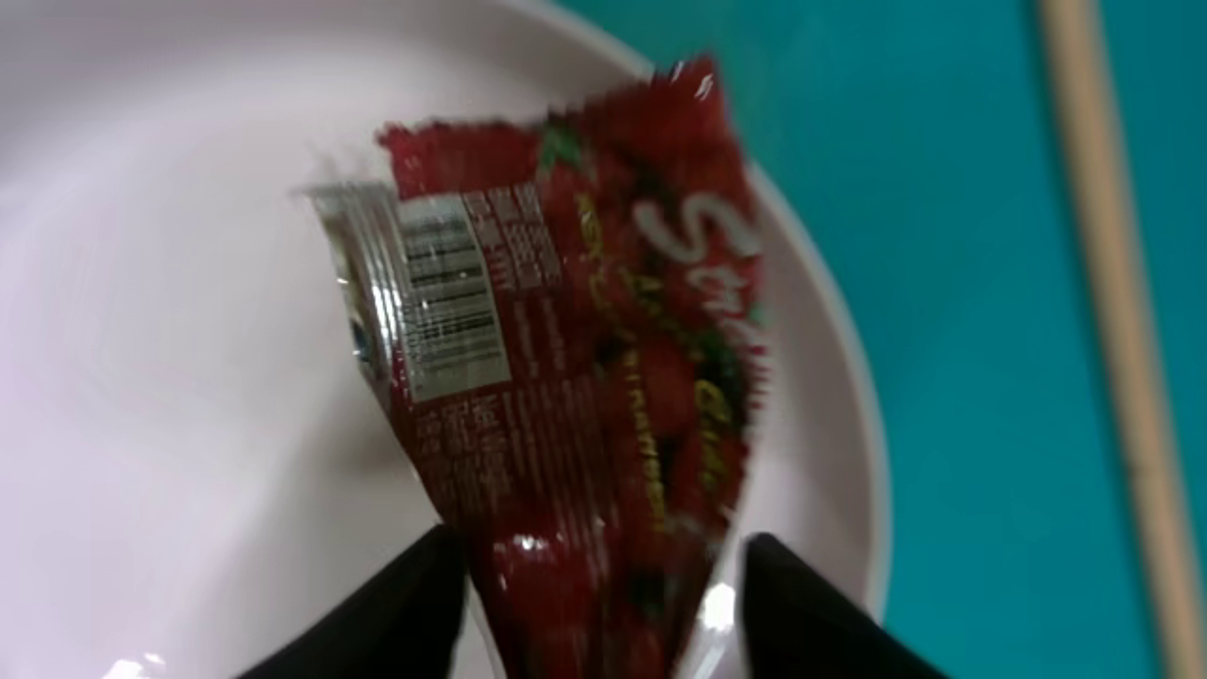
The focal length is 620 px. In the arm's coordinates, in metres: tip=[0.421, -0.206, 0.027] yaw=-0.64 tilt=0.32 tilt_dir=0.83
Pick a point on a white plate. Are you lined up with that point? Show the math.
White plate: pixel (212, 496)
Where the gripper would land: (598, 548)
Offset right in the picture ≈ -0.076 m
Offset up in the picture ≈ -0.002 m
Picture right, in the arm's axes = (cos(yaw), sin(yaw)) = (cos(-0.64), sin(-0.64)) = (0.802, -0.597)
Picture up, in the arm's axes = (-sin(yaw), cos(yaw)) = (0.597, 0.802)
Move = offset right × picture right + offset up × picture up = -0.076 × (0.802, -0.597) + (-0.002) × (0.597, 0.802) = (-0.062, 0.044) m
Target = tip + move = (0.421, -0.206) + (-0.062, 0.044) = (0.359, -0.162) m
Length of the move = √((-0.062)² + 0.044²) = 0.076 m
Lined up (within 0.02 m)? 0.076 ≥ 0.02, so no
